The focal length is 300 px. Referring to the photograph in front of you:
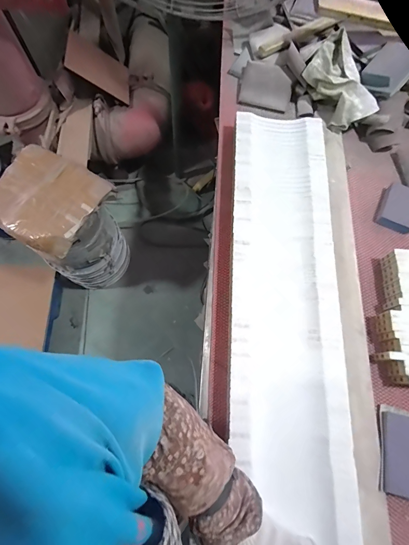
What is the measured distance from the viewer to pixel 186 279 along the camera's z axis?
51.43 inches

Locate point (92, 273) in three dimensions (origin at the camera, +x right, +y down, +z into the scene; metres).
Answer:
(-0.421, 0.003, 1.138)

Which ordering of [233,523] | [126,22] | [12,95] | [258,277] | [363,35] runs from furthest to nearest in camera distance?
[126,22]
[12,95]
[363,35]
[258,277]
[233,523]

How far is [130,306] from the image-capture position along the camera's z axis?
1309mm

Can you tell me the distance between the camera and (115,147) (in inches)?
47.06

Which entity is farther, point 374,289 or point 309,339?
point 374,289

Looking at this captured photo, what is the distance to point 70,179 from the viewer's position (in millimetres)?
896

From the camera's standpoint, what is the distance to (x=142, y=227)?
136.9 cm

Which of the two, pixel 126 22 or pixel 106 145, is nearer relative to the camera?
pixel 106 145

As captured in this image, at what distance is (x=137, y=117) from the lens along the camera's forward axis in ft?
3.776

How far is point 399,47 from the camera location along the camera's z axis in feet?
2.173

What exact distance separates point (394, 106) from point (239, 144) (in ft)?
1.148

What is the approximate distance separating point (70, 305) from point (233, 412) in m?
1.020

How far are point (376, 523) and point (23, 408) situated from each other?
22.65 inches

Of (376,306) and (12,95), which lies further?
(12,95)

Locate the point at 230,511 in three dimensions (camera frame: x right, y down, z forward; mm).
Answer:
(32, 291, 371)

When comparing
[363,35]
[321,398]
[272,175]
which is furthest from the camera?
[363,35]

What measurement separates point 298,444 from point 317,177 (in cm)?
50.0

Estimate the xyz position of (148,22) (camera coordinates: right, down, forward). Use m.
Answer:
(-0.240, -1.068, 1.296)

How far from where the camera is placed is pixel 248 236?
0.586 m

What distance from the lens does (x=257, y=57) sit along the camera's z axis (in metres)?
0.753

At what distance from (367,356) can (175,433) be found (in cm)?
42.8

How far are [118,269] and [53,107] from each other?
0.627 m
